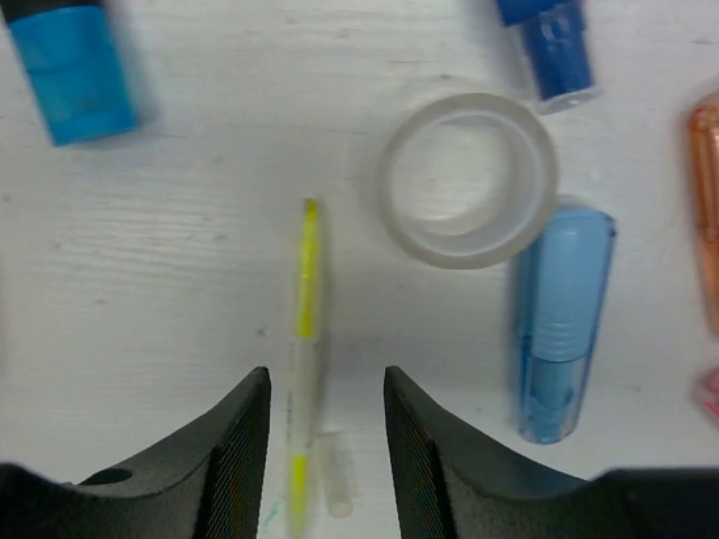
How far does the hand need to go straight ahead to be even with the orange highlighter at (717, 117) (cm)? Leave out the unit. 5
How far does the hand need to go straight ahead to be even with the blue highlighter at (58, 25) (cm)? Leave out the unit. 6
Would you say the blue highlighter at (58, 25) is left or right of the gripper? left
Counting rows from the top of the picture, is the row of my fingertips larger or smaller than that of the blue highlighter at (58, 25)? Larger
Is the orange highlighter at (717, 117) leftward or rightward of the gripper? right
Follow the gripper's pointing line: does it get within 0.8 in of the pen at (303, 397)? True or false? False
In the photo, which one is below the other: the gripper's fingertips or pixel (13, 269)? The gripper's fingertips
